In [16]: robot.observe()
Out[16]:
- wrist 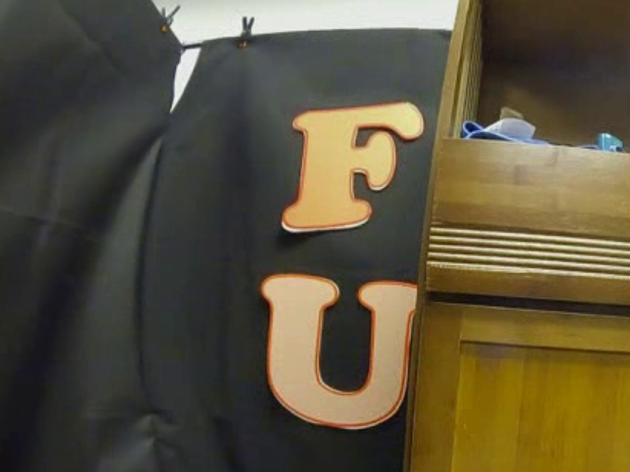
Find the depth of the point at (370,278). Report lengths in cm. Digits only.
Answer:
91.3
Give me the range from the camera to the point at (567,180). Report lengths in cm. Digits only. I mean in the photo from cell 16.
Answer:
37.0
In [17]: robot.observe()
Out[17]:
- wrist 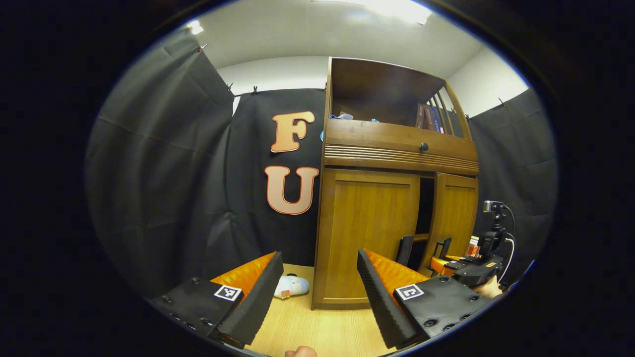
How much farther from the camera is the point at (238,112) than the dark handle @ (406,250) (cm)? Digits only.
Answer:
62.9
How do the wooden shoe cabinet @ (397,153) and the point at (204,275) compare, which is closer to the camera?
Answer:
wooden shoe cabinet @ (397,153)
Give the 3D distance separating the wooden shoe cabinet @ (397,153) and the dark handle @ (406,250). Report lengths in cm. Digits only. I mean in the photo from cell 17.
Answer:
31.0
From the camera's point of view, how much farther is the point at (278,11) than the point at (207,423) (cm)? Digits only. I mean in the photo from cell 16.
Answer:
34.9
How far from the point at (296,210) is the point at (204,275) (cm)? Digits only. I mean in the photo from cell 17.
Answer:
75.6
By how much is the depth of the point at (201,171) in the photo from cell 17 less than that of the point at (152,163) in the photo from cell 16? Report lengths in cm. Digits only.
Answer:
37.5
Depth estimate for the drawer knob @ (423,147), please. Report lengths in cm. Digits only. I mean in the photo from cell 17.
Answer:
37.0
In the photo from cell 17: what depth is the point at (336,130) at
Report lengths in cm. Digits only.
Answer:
41.6
